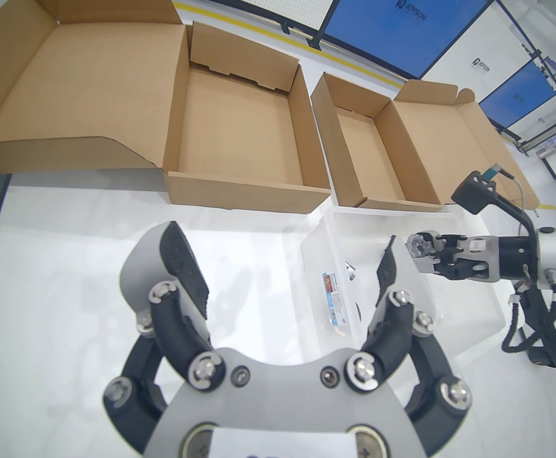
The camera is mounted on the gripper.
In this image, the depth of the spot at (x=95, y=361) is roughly 0.19 m.
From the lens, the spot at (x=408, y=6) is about 1.48 m away.
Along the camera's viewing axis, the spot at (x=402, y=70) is 2.05 m out.
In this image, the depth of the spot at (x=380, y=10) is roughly 1.49 m.
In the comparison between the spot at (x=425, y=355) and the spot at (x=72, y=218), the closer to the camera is the spot at (x=425, y=355).
